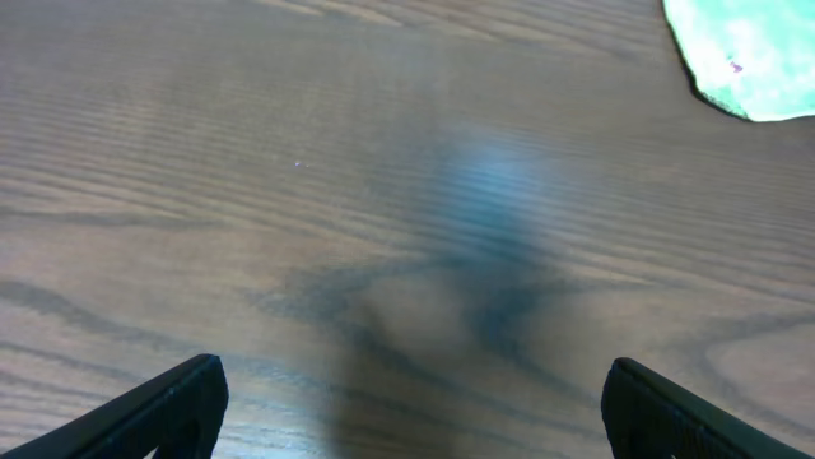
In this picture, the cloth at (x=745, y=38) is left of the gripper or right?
right

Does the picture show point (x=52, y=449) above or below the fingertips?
below

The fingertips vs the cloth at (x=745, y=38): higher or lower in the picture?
lower

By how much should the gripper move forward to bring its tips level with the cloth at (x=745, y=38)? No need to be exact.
around 11 inches

